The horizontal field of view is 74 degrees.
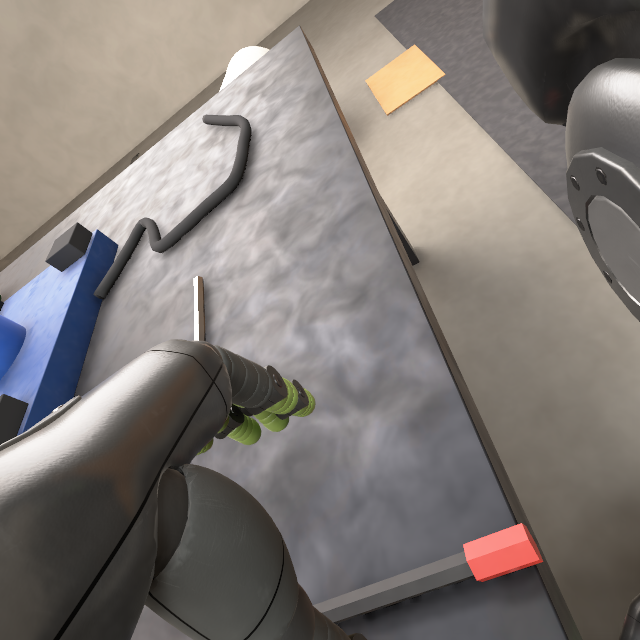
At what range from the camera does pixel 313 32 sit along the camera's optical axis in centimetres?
385.6

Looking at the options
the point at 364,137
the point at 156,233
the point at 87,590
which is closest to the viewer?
the point at 87,590

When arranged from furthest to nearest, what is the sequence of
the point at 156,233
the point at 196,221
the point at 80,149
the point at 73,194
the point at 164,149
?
1. the point at 73,194
2. the point at 80,149
3. the point at 164,149
4. the point at 156,233
5. the point at 196,221

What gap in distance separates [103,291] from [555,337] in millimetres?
1160

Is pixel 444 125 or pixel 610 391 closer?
pixel 610 391

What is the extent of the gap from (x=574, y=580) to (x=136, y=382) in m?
1.128

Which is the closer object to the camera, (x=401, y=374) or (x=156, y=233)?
(x=401, y=374)

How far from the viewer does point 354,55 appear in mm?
3060

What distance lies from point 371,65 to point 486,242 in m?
1.932

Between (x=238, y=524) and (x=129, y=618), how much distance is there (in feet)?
0.085

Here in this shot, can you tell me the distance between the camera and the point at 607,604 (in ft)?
2.818

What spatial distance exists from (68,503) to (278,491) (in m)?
0.357

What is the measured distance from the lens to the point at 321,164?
0.691 m

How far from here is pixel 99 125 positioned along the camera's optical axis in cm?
508.6

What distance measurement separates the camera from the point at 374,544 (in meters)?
0.327

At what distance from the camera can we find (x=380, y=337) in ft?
1.418

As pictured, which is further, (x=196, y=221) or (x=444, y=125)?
(x=444, y=125)

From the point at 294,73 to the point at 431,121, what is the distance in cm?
132.2

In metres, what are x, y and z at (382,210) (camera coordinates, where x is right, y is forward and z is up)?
(0.083, 0.565, 0.145)

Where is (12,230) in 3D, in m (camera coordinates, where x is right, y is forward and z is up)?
(-4.252, 5.896, 1.238)

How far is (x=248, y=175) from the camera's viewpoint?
2.712ft

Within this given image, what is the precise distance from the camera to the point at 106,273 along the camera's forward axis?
944mm

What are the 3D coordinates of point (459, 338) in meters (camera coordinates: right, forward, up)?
(0.447, 1.367, -0.059)
